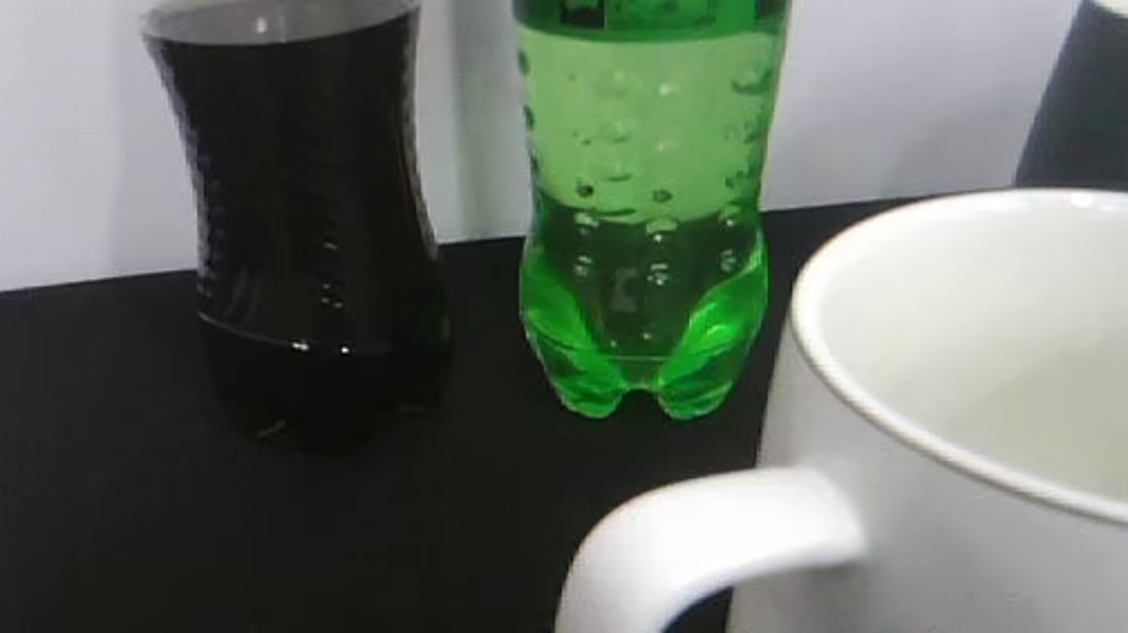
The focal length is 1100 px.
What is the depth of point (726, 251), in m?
0.26
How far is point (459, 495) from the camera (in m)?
0.25
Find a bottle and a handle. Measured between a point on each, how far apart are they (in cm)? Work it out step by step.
Bottle: at (650, 30), depth: about 22.3 cm
Handle: at (694, 537), depth: about 12.7 cm
Offset in the image plane: about 9.4 cm
Depth offset = 22.3 - 12.7 = 9.6 cm
Total distance = sqrt(offset in the image plane^2 + depth offset^2) = sqrt(9.4^2 + 9.6^2) = 13.4 cm
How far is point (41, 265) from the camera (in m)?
0.35
